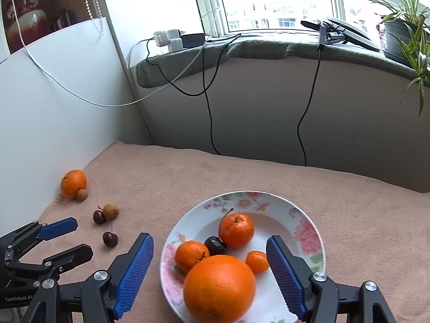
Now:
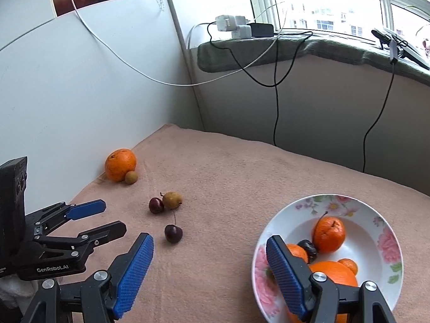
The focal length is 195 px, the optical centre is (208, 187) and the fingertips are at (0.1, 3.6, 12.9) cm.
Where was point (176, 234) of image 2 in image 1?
[112, 239]
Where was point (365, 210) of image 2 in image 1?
[279, 202]
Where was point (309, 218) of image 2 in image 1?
[219, 215]
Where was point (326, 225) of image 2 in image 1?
[229, 221]
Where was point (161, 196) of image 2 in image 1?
[101, 208]
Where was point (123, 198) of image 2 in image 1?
[76, 213]
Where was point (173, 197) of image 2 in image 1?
[110, 208]
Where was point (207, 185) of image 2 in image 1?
[139, 195]
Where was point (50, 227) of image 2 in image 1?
[22, 250]
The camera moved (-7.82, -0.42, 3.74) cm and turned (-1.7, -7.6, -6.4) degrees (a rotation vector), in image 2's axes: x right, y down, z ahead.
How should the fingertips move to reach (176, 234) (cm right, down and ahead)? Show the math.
In image 1: (112, 239)
Lens distortion: too large to triangulate
Depth ≈ 24.5 cm
Right of the camera ≈ -4.1 cm
Down from the camera ≈ 6.1 cm
From the fingertips = (right, down, depth) - fingertips = (-4.1, 6.1, 24.5) - (0.1, 3.6, 12.9) = (-4.2, 2.5, 11.6) cm
Between the fingers? no
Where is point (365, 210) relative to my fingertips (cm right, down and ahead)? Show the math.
In image 1: (279, 202)
Lens distortion: too large to triangulate
Depth ≈ 17.8 cm
Right of the camera ≈ 19.3 cm
Down from the camera ≈ 2.8 cm
From the fingertips = (right, down, depth) - fingertips = (19.3, 2.8, 17.8) - (0.1, 3.6, 12.9) = (19.2, -0.8, 4.9) cm
Between the fingers? no
